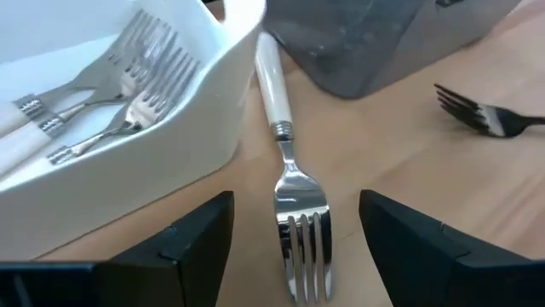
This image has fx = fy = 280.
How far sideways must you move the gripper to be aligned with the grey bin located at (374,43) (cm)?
Right by 4.4 cm.

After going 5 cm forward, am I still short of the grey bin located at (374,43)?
Yep.

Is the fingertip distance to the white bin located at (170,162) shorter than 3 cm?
Nope.

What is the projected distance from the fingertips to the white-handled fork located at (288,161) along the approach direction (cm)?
4.3 cm.

